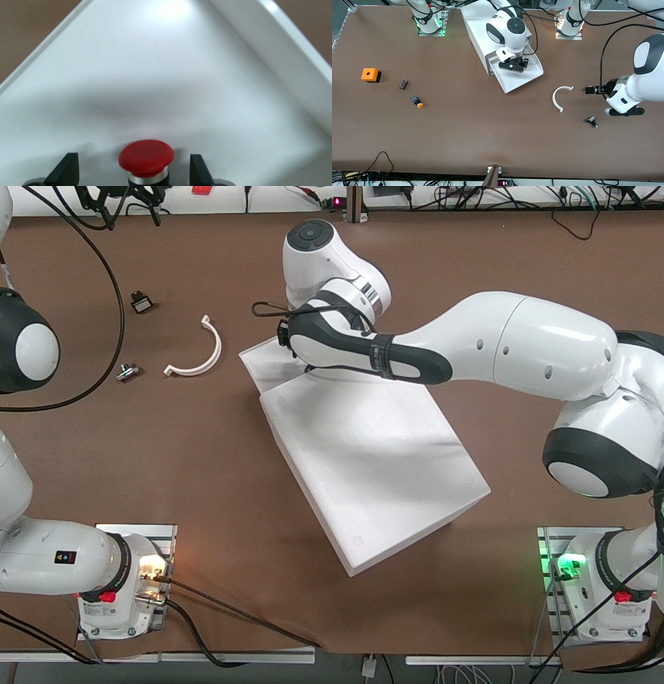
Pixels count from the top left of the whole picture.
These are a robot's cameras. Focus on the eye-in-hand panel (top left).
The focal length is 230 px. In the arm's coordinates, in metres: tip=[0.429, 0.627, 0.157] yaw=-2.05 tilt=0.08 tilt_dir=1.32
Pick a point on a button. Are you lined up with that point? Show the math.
Button: at (145, 160)
Spot straight below the gripper: (136, 162)
Gap right in the image ≈ 0.007 m
Gap up in the image ≈ 0.001 m
Image right, in the arm's axes = (cos(yaw), sin(yaw)) = (cos(-2.05), sin(-2.05)) = (-0.461, -0.887)
Image up, in the arm's axes = (-sin(yaw), cos(yaw)) = (0.887, -0.461)
Move = gap right × image right + gap up × image up = 0.007 × (-0.461, -0.887) + 0.001 × (0.887, -0.461) = (-0.002, -0.007) m
Target = tip + move = (0.429, 0.627) + (-0.002, -0.007) = (0.427, 0.620) m
Distance to move = √((-0.002)² + (-0.007)²) = 0.007 m
Lined up (within 0.02 m)? 0.007 < 0.02, so yes
